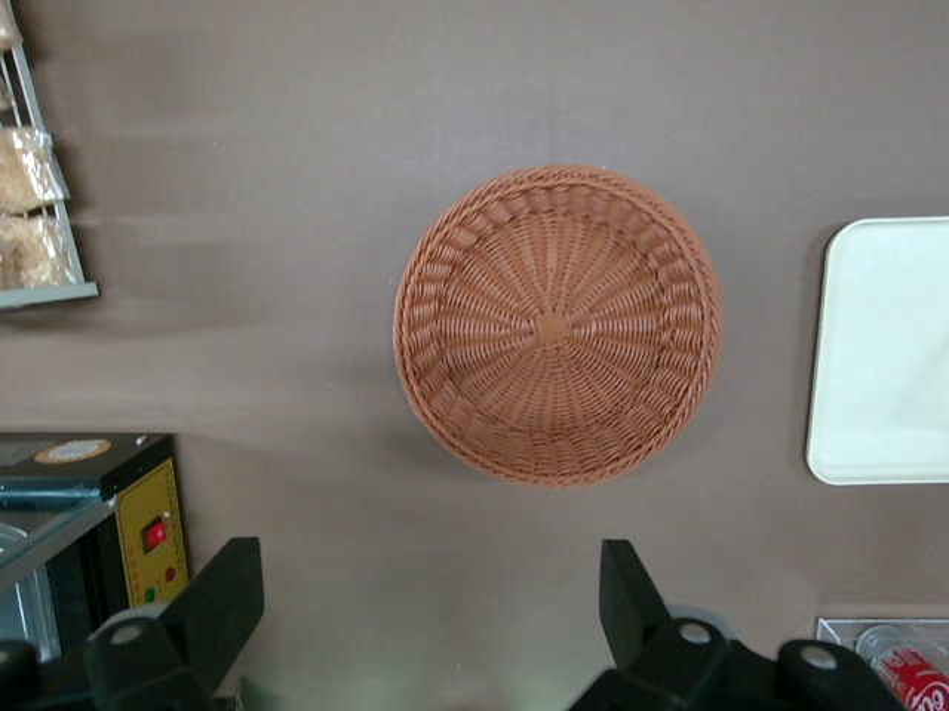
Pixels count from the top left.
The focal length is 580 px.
Prompt: Estimate how much forward motion is left before the fingertips come level with the basket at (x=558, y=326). Use a full sentence.
Response: Along where the gripper points, the separation between its tips and the basket is 398 mm.

Prompt: How far laterally do the gripper fingers have to travel to be aligned with the basket? Use a full sentence.
Response: Measured left/right from the fingertips, the basket sits 91 mm right.

Prompt: Tell me the up/down offset of the basket relative to the end effector's line of sight in the wrist image. Use a full sentence.
Response: In the wrist camera image, the vertical offset of the basket from the gripper's pointing line is 22 mm up.

